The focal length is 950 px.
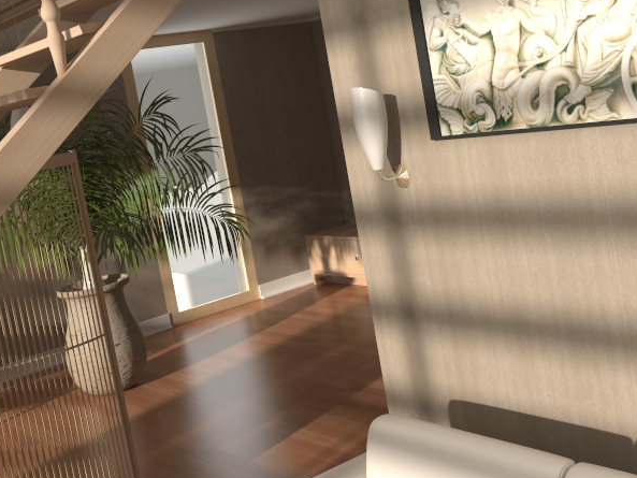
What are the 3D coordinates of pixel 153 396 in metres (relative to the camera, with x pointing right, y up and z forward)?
(-1.04, -0.99, 6.15)

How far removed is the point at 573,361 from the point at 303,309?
5.15 m

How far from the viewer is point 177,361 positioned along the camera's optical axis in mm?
6906

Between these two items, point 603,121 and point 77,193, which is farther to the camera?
point 77,193

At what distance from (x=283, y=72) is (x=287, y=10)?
113 centimetres

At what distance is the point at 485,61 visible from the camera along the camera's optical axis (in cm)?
271

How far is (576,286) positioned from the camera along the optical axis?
2652 millimetres

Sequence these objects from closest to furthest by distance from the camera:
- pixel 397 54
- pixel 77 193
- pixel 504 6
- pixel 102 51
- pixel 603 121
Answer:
pixel 603 121
pixel 504 6
pixel 102 51
pixel 397 54
pixel 77 193

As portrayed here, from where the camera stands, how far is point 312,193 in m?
8.85

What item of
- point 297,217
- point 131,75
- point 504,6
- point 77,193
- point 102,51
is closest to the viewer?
point 504,6

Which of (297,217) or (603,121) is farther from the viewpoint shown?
(297,217)

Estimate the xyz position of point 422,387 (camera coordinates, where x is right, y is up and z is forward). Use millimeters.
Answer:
(360, -509, 3313)

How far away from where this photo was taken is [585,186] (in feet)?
8.33

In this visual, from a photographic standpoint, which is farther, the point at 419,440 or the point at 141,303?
the point at 141,303

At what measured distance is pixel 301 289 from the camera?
339 inches

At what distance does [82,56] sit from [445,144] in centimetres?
112

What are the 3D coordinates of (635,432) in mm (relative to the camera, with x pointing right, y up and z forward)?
(867, -528, 2609)

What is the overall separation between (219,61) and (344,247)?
1.94m

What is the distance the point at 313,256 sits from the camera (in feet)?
28.3

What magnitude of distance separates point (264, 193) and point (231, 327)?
1.43 metres

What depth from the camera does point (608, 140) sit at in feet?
8.02

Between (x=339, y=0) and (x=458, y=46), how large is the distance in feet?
1.91

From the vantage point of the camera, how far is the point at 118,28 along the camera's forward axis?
112 inches
